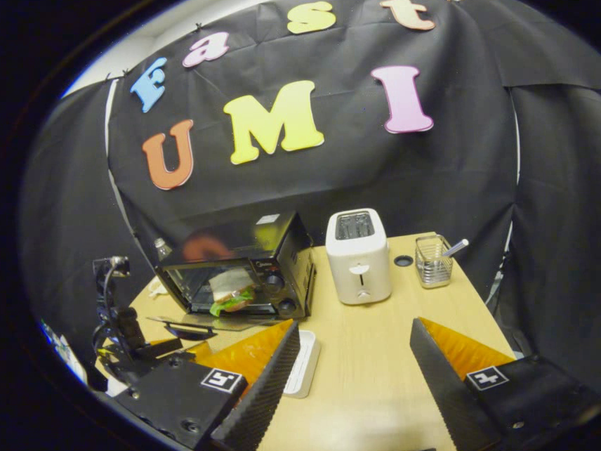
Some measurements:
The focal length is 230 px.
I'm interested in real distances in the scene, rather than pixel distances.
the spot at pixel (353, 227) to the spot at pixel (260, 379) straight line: 43cm.
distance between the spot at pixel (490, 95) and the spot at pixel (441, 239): 66cm.
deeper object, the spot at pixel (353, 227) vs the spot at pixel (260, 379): The spot at pixel (353, 227).
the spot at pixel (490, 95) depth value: 44cm.
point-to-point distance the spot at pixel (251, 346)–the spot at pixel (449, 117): 81cm.
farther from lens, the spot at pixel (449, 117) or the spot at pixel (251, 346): The spot at pixel (449, 117).
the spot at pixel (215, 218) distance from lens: 88cm.
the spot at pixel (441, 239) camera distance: 44cm.
